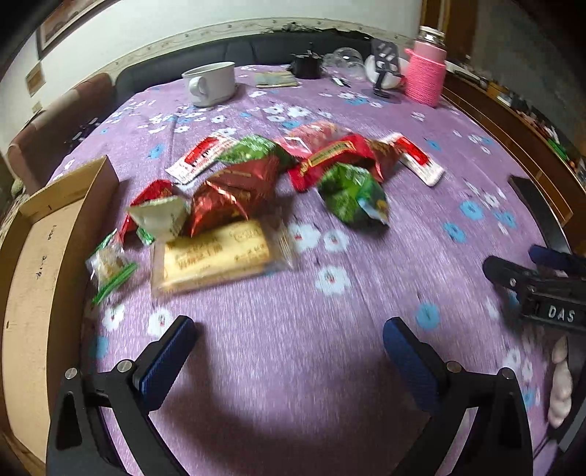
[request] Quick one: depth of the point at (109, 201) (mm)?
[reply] 164
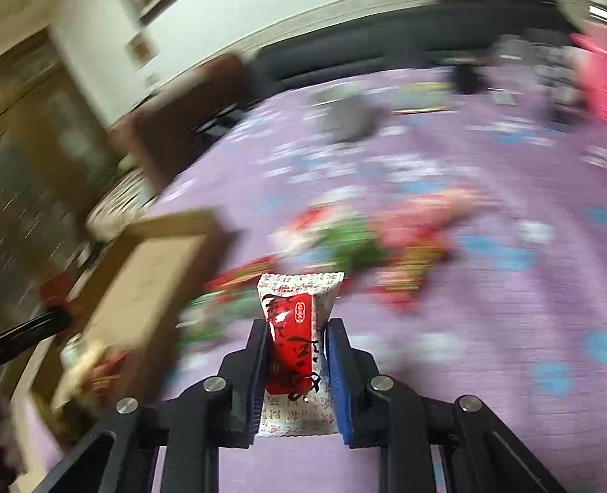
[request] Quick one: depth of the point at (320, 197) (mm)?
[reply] 305
